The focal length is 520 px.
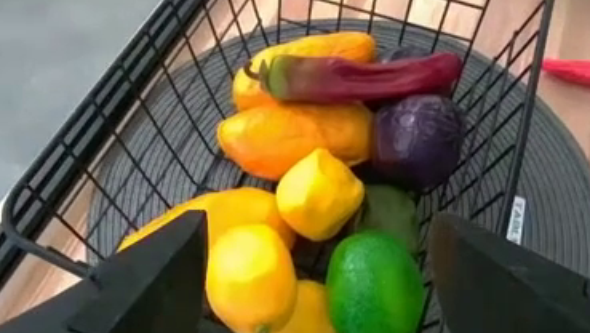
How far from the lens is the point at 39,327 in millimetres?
60

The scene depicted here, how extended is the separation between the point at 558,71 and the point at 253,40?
10.23 inches

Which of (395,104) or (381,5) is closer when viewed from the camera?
(395,104)

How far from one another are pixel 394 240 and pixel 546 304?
209 millimetres

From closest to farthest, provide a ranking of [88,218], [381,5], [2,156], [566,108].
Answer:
1. [88,218]
2. [566,108]
3. [381,5]
4. [2,156]

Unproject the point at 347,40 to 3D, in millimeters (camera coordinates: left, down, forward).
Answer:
(-39, -94, 386)

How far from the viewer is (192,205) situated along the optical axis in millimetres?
324

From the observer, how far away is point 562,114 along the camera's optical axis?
16.41 inches

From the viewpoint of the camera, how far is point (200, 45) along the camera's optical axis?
46.1cm

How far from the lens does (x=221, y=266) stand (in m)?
0.266

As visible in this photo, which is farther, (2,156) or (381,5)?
(2,156)

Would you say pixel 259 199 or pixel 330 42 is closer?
pixel 259 199

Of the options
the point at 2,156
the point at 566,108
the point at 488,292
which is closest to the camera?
the point at 488,292

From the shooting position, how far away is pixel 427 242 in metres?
0.355

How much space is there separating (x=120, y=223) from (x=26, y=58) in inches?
57.80

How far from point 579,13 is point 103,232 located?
45.5cm

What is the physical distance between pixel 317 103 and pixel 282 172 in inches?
2.07

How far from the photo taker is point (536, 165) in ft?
1.281

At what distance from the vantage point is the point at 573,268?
1.146 ft

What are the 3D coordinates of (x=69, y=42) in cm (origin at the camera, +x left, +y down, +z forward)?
(72.3, -39.7, 162.1)

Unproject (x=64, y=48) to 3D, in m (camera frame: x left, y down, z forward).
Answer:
(0.732, -0.374, 1.608)

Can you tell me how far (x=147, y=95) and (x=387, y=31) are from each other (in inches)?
8.54

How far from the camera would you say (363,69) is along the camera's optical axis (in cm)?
34.7
